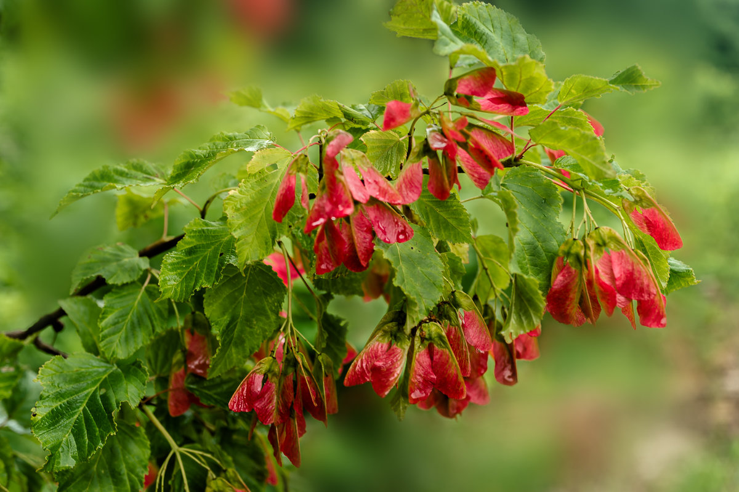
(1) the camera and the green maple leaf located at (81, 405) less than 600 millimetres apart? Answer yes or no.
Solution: yes
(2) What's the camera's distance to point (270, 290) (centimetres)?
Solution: roughly 34.3 centimetres
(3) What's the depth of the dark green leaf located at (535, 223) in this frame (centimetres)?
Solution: roughly 31.7 centimetres
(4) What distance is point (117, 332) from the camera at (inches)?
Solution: roughly 14.5 inches
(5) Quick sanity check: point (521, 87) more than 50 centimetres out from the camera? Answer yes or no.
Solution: no
